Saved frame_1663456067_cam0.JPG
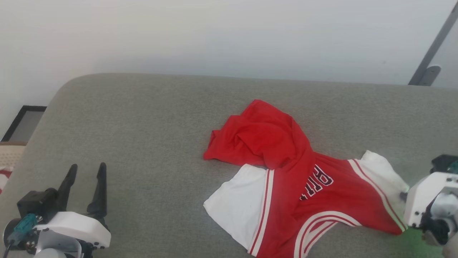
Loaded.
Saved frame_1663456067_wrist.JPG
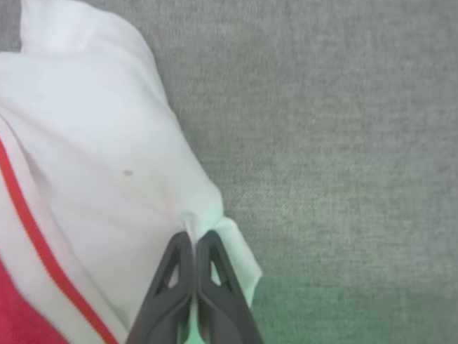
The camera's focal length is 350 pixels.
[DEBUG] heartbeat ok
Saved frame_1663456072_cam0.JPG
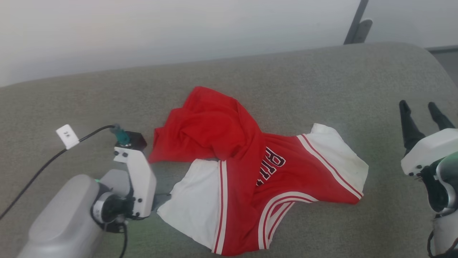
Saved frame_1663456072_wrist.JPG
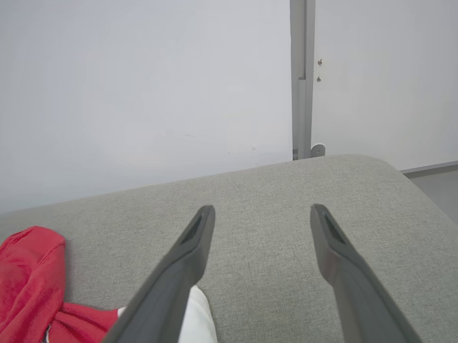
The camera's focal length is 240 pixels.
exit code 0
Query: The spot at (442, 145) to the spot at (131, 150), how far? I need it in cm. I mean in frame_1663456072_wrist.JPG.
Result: 91.1
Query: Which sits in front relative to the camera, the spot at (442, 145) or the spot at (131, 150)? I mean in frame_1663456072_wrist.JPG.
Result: spot at (131, 150)
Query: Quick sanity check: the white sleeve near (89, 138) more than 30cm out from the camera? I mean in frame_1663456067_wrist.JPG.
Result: no
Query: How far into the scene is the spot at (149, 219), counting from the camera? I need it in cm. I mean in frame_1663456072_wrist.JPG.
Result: 35.7
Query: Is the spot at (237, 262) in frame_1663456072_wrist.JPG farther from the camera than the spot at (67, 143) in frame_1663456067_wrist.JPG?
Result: yes
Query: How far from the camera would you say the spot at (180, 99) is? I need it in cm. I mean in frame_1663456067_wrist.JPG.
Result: 12.3
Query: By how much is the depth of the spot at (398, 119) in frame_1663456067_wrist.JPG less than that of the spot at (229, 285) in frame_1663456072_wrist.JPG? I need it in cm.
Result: 12.7
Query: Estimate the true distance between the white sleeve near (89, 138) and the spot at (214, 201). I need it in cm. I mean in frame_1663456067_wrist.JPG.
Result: 4.6
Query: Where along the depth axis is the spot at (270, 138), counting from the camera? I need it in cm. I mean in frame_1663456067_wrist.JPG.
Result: 12.1
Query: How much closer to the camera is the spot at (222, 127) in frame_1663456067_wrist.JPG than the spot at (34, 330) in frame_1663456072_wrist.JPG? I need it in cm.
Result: 10.7
